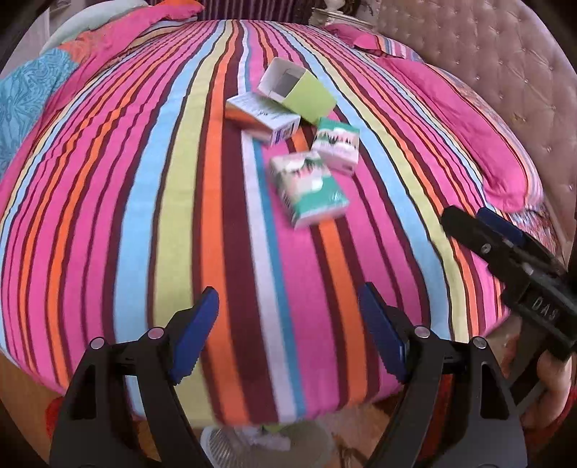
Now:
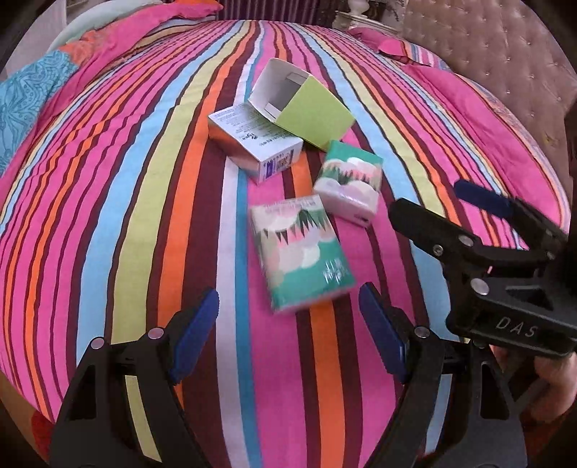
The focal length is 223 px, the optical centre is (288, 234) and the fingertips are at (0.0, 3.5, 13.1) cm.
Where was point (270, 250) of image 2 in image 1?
[288, 182]
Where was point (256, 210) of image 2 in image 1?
[275, 158]
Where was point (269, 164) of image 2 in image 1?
[278, 132]
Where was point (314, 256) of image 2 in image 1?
[319, 186]
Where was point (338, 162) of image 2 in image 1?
[327, 131]
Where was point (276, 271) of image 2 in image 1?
[294, 195]
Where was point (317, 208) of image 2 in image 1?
[317, 157]
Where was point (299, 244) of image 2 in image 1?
[308, 178]
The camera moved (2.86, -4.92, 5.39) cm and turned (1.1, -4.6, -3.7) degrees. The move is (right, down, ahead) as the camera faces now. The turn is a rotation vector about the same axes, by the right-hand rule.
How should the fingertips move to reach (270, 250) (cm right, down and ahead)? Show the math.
Same point in image 1: (288, 182)
Lens distortion: small
With the camera's turn undone = (288, 182) rotated by (-1.1, 4.6, 3.7) degrees = (309, 187)
Disparity in y = 187 - 250 = -63 px
Pixels from centre = 187 - 234 = -47 px
Depth = (focal length × move down - pixels from centre × move ahead) / disparity = (223 × (-4.92) - (-47) × 5.39) / (-63) = (-1097.16 - (-253.33)) / (-63) = -843.83 / (-63) = 13.4 cm
Right of the camera = (x - centre x) × depth / focal length = (270 - 288) × 13.4 / 223 = -1.1 cm
Down from the camera = (y - centre y) × depth / focal length = (250 - 234) × 13.4 / 223 = 1.0 cm
From the fingertips = (right, down, depth) - fingertips = (-1.1, 1.0, 13.4) - (0.0, 3.5, 13.1) = (-1.1, -2.5, 0.3) cm
Between the fingers? no
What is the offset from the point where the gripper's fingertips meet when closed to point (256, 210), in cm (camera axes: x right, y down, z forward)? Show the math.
Same point in image 1: (275, 158)
Lens distortion: too large to triangulate
Depth by eye ≈ 14.2 cm
Right of the camera = (x - centre x) × depth / focal length = (256 - 288) × 14.2 / 223 = -2.0 cm
Down from the camera = (y - centre y) × depth / focal length = (210 - 234) × 14.2 / 223 = -1.5 cm
From the fingertips = (right, down, depth) - fingertips = (-2.0, -1.5, 14.2) - (0.0, 3.5, 13.1) = (-2.0, -5.0, 1.1) cm
Between the fingers? no
